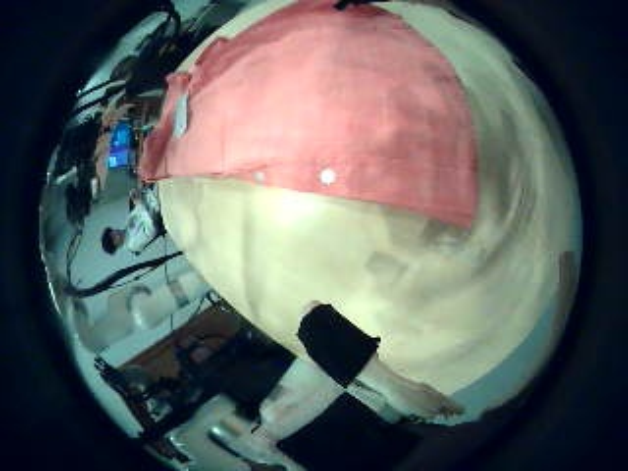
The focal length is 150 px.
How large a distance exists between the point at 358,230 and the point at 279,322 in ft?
0.787

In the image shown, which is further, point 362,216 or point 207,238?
point 207,238

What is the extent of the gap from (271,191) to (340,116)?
4.30 inches

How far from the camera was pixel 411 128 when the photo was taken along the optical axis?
0.275ft

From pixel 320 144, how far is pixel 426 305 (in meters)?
0.193

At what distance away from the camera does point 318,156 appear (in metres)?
0.121

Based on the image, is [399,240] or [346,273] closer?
[399,240]

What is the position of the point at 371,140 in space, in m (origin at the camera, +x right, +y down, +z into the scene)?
(0.049, -0.071, 0.099)

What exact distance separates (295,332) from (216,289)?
27.4 centimetres

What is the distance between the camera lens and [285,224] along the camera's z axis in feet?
0.577

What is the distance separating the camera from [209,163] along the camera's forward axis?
185 mm

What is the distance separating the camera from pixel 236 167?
0.169 m

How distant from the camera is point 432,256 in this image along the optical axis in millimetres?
108

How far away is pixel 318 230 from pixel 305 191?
45 millimetres

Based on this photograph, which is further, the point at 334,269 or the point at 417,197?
the point at 334,269

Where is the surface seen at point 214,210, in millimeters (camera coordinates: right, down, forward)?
(-175, -38, 246)

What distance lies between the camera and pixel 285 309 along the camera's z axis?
0.232 metres

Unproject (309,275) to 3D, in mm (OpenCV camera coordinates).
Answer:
(0, 56, 182)

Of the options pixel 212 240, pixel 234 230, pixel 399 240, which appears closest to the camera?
pixel 399 240

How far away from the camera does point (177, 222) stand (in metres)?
0.400

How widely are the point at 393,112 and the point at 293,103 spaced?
0.306 feet

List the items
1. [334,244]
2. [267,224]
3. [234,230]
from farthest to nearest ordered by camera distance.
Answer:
[234,230] > [267,224] > [334,244]

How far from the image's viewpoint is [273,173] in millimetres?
147
